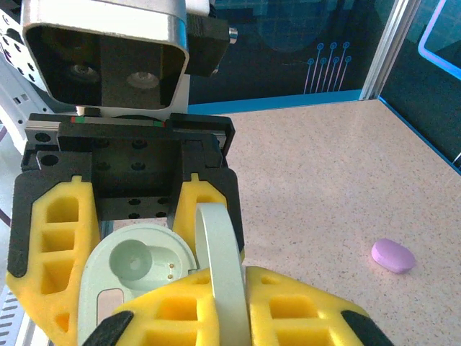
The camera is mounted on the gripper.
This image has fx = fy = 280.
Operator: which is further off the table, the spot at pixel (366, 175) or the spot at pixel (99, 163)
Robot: the spot at pixel (99, 163)
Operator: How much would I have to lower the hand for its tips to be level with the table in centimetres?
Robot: roughly 32.0 cm
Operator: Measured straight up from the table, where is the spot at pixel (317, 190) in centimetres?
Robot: roughly 0.0 cm
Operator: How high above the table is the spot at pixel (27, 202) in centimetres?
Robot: roughly 33.0 cm
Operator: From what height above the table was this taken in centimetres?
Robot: roughly 41.1 cm
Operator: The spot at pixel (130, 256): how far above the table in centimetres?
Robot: roughly 31.3 cm
